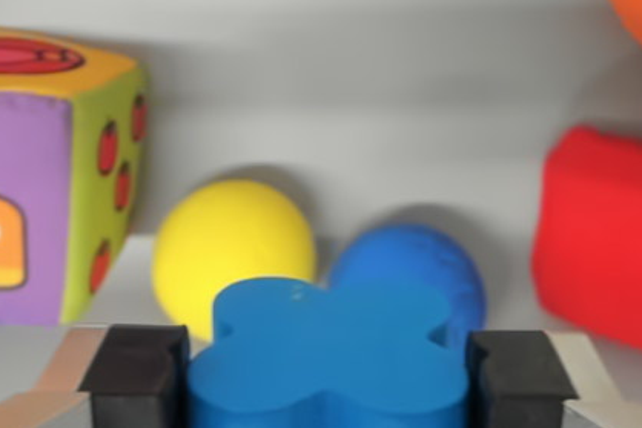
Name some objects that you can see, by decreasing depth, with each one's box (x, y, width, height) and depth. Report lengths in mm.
- blue ball: [330, 224, 157, 126], 283 mm
- yellow ball: [154, 179, 161, 162], 274 mm

